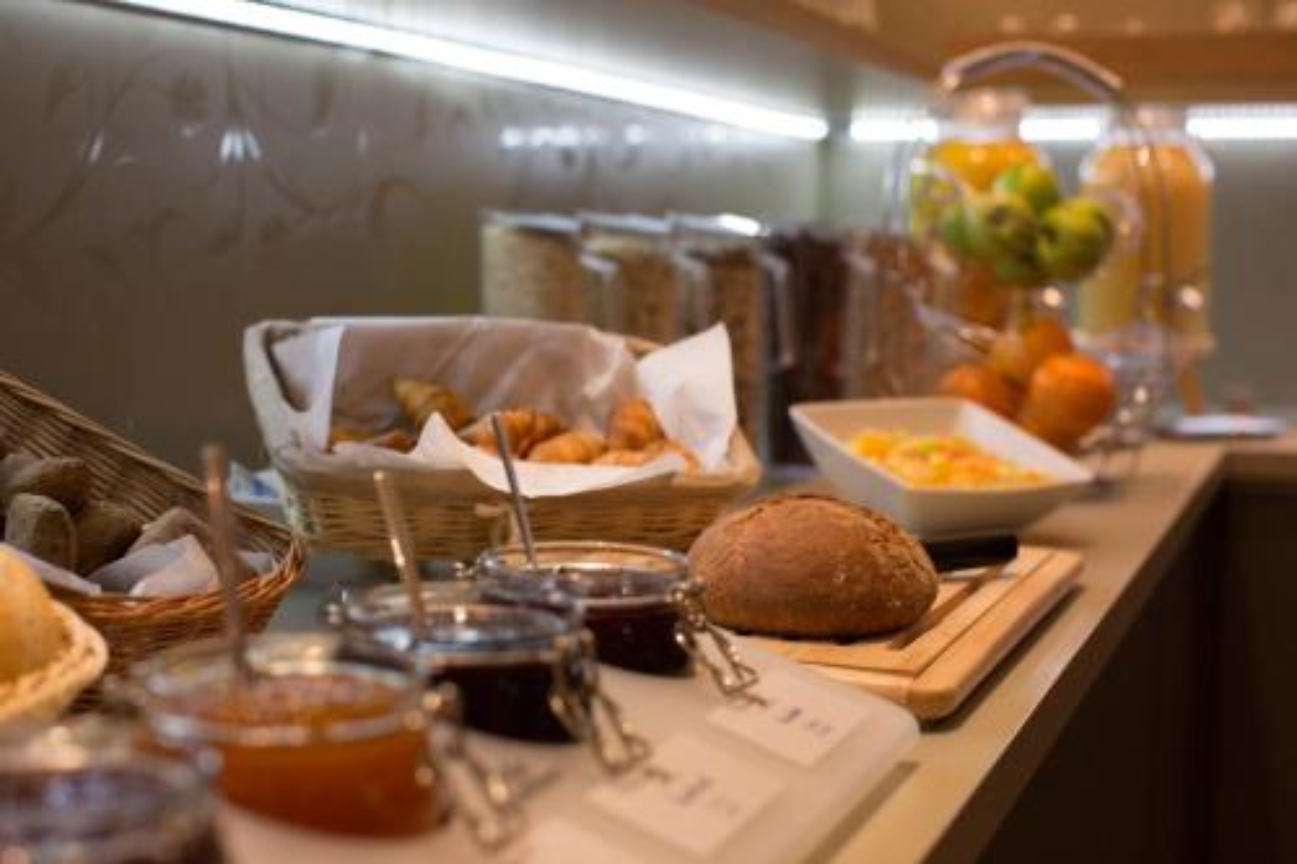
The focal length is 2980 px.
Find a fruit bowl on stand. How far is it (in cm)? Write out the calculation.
Location: (1018, 265)
Edge pixels: (966, 58), (1101, 478)
Size in pixels = sqrt((1101 - 966)**2 + (478 - 58)**2) = 441 px
True size ~ 46.1 cm
Distance = focal length * true size / size in pixels = 2980 * 46.1 / 441 = 311.5 cm
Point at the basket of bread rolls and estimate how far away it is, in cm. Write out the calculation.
Location: (463, 411)
Edge pixels: (255, 406), (758, 473)
Size in pixels = sqrt((758 - 255)**2 + (473 - 406)**2) = 507 px
True size ~ 39.7 cm
Distance = focal length * true size / size in pixels = 2980 * 39.7 / 507 = 233.3 cm
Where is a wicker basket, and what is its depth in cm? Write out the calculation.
Location: (468, 499)
Edge pixels: (271, 457), (712, 520)
Size in pixels = sqrt((712 - 271)**2 + (520 - 457)**2) = 445 px
True size ~ 33.3 cm
Distance = focal length * true size / size in pixels = 2980 * 33.3 / 445 = 223.0 cm
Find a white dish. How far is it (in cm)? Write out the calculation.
Location: (937, 502)
Edge pixels: (797, 432), (1075, 494)
Size in pixels = sqrt((1075 - 797)**2 + (494 - 432)**2) = 285 px
True size ~ 25.3 cm
Distance = focal length * true size / size in pixels = 2980 * 25.3 / 285 = 264.5 cm
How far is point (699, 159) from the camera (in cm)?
379.0
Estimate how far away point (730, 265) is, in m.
2.927
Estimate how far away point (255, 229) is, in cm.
260.3
